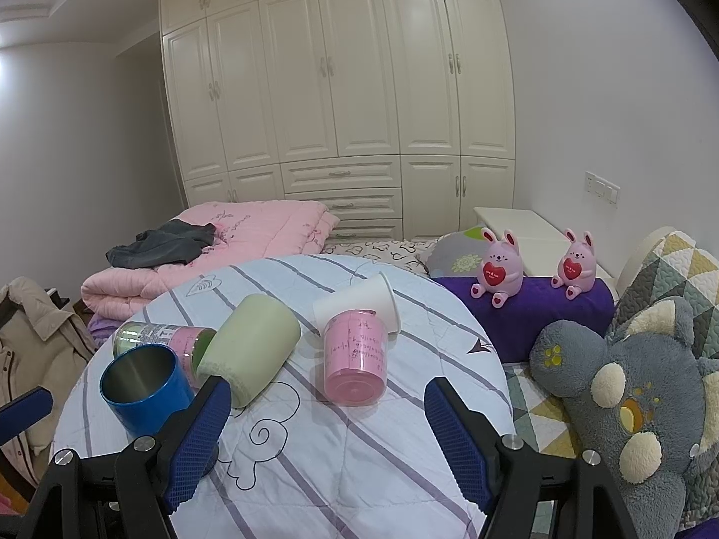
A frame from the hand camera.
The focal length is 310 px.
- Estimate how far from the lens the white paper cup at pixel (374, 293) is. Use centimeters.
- ~32.1 centimeters
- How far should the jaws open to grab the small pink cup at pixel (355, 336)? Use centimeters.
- ~5.4 centimeters
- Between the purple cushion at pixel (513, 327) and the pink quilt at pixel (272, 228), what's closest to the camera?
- the purple cushion
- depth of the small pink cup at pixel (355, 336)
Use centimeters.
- ~27.3 centimeters
